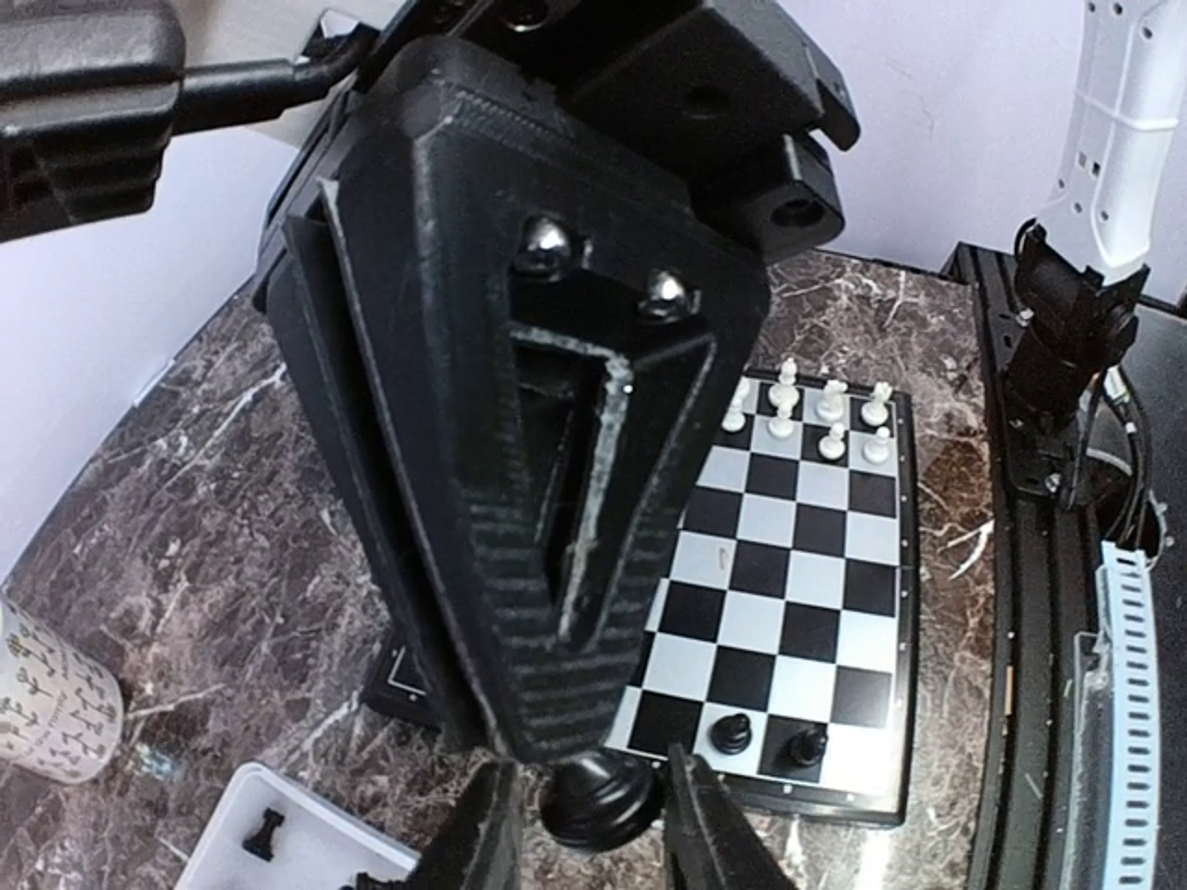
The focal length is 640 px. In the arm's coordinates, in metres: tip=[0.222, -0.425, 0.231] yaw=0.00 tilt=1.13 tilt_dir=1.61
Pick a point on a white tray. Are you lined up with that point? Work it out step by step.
White tray: pixel (323, 844)
Going straight down, the gripper lands at: (593, 784)
Error right in the image ≈ -0.155 m
Error up in the image ≈ 0.001 m
Image right, in the arm's axes = (cos(yaw), sin(yaw)) = (cos(0.00), sin(0.00)) = (1.000, 0.000)
Image up, in the arm's axes = (-sin(yaw), cos(yaw)) = (0.000, 1.000)
Move = error right * image right + error up * image up = -0.155 * (1.000, 0.000) + 0.001 * (0.000, 1.000) = (-0.155, 0.001) m
Target = tip + move = (0.222, -0.425) + (-0.155, 0.001) = (0.067, -0.424) m
Length of the move = sqrt((-0.155)^2 + 0.001^2) = 0.155 m
Lined up (within 0.02 m)? 0.155 >= 0.02, so no
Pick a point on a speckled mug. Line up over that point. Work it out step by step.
Speckled mug: pixel (60, 696)
Going straight down, the gripper lands at: (593, 784)
Error right in the image ≈ -0.310 m
Error up in the image ≈ 0.044 m
Image right, in the arm's axes = (cos(yaw), sin(yaw)) = (cos(0.00), sin(0.00)) = (1.000, 0.000)
Image up, in the arm's axes = (-sin(yaw), cos(yaw)) = (0.000, 1.000)
Move = error right * image right + error up * image up = -0.310 * (1.000, 0.000) + 0.044 * (0.000, 1.000) = (-0.310, 0.044) m
Target = tip + move = (0.222, -0.425) + (-0.310, 0.044) = (-0.088, -0.381) m
Length of the move = sqrt((-0.310)^2 + 0.044^2) = 0.313 m
Lined up before the move (within 0.02 m)? 0.313 >= 0.02, so no
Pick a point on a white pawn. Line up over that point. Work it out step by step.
White pawn: pixel (835, 444)
Going straight down, the gripper lands at: (593, 784)
Error right in the image ≈ 0.139 m
Error up in the image ≈ 0.227 m
Image right, in the arm's axes = (cos(yaw), sin(yaw)) = (cos(0.00), sin(0.00)) = (1.000, 0.000)
Image up, in the arm's axes = (-sin(yaw), cos(yaw)) = (0.000, 1.000)
Move = error right * image right + error up * image up = 0.139 * (1.000, 0.000) + 0.227 * (0.000, 1.000) = (0.139, 0.227) m
Target = tip + move = (0.222, -0.425) + (0.139, 0.227) = (0.361, -0.198) m
Length of the move = sqrt(0.139^2 + 0.227^2) = 0.266 m
Lined up before the move (within 0.02 m)? 0.266 >= 0.02, so no
